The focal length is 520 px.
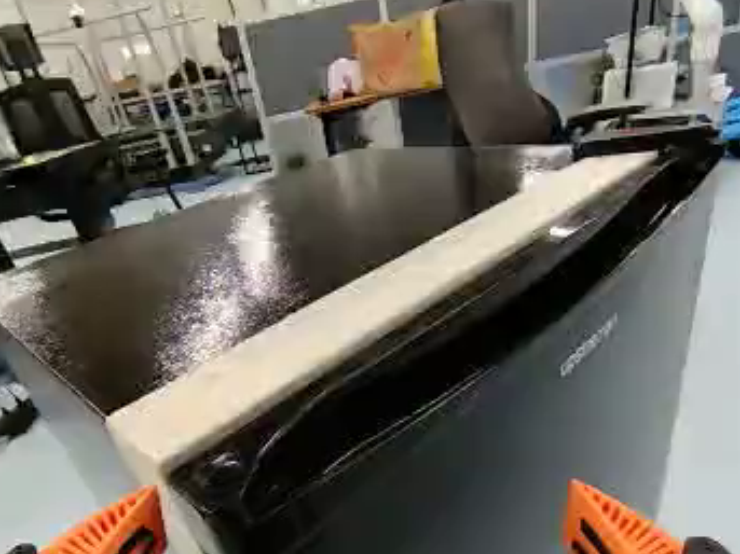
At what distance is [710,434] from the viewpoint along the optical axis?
1.176 metres

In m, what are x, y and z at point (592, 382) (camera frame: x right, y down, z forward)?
(0.141, 0.067, 0.322)

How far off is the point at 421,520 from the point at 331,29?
3401mm

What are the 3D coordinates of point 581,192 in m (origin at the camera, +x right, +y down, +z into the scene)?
(0.141, -0.053, 0.365)

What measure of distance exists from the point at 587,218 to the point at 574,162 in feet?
0.441

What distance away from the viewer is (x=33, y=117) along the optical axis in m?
2.585

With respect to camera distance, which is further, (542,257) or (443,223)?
(443,223)

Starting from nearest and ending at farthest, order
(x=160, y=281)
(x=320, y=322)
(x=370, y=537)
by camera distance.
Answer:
(x=370, y=537), (x=320, y=322), (x=160, y=281)

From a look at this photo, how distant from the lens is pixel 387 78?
2.914 metres

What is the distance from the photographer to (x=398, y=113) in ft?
11.734

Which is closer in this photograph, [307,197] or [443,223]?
[443,223]

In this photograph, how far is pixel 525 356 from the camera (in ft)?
0.831

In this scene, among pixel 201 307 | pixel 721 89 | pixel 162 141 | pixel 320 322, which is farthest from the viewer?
pixel 162 141

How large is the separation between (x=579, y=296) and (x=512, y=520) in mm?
134

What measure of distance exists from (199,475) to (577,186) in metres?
0.322

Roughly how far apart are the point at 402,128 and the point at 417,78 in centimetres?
73.0

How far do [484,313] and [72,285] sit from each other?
290 millimetres

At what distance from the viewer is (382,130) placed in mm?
3640

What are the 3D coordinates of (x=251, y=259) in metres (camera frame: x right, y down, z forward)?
(-0.078, -0.010, 0.350)

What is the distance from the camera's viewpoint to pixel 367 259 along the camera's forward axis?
0.311 metres

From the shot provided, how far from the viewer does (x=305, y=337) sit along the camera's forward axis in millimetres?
230

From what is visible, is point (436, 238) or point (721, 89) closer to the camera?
point (436, 238)

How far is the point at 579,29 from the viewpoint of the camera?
3.565m
